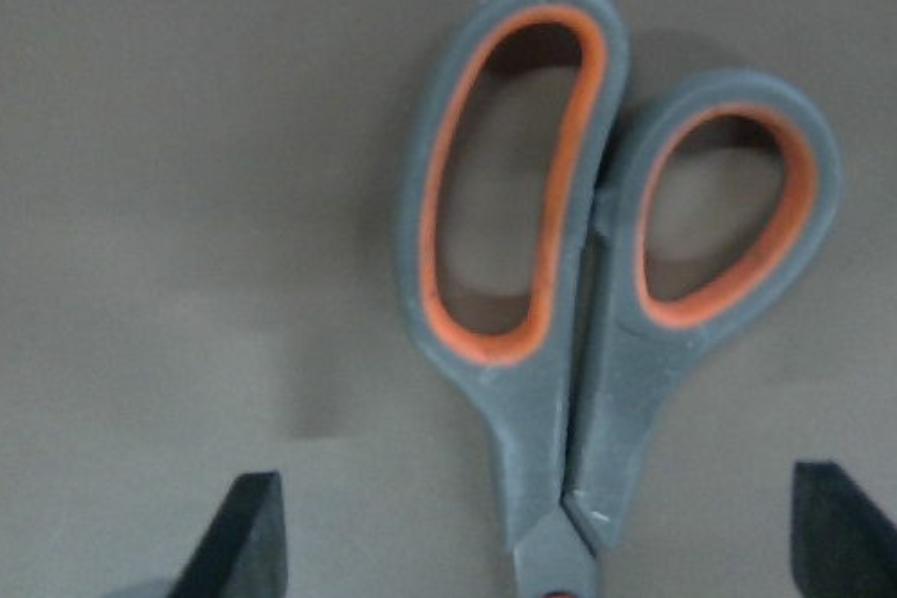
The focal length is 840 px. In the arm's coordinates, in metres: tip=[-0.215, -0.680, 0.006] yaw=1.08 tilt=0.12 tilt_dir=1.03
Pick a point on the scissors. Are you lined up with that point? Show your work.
Scissors: pixel (575, 433)
Going straight down, the gripper lands at: (532, 484)
Gap right in the picture ~ 0.008 m
Gap up in the picture ~ 0.010 m
Picture right, in the arm's axes = (cos(yaw), sin(yaw)) = (cos(1.08), sin(1.08)) = (0.471, 0.882)
Picture up, in the arm's axes = (-sin(yaw), cos(yaw)) = (-0.882, 0.471)
Move = gap right * picture right + gap up * picture up = 0.008 * (0.471, 0.882) + 0.010 * (-0.882, 0.471) = (-0.005, 0.012) m
New position = tip + move = (-0.215, -0.680) + (-0.005, 0.012) = (-0.220, -0.668) m
Distance to move = sqrt((-0.005)**2 + 0.012**2) = 0.013 m
Lined up (within 0.02 m)? 0.013 < 0.02, so yes
